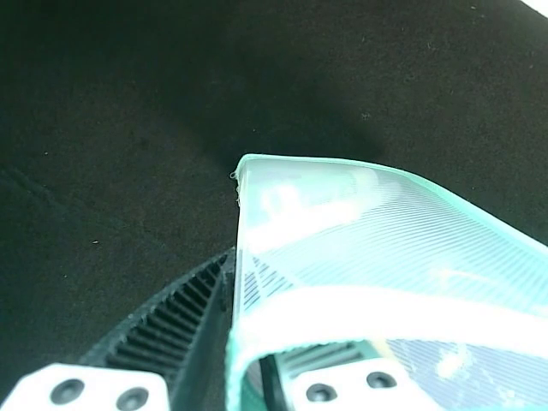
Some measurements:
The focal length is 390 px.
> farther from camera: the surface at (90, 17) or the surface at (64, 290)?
surface at (64, 290)
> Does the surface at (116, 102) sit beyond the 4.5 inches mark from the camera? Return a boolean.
true
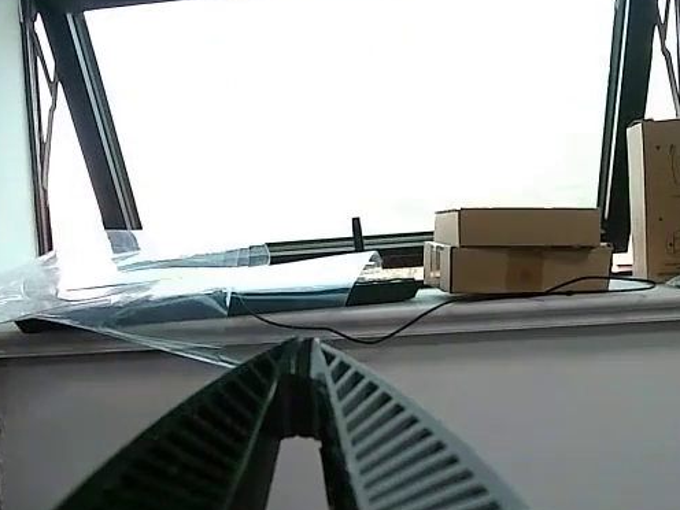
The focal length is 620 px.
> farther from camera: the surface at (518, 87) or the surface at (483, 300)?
surface at (518, 87)
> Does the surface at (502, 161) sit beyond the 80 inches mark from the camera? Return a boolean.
false
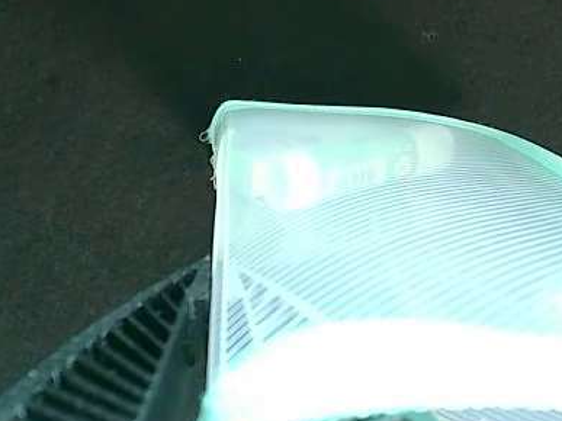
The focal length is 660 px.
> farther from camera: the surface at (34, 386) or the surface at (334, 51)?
surface at (334, 51)
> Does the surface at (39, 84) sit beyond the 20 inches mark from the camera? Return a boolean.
false
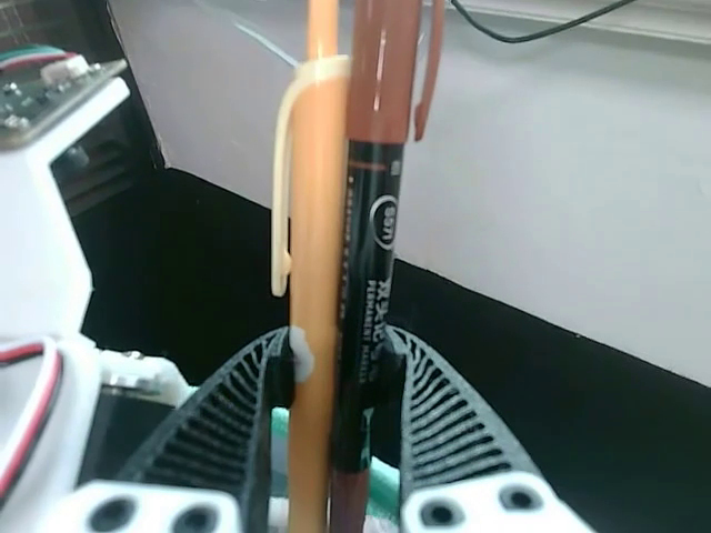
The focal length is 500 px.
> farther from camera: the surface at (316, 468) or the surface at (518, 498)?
surface at (316, 468)
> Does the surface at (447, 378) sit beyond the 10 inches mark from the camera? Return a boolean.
false
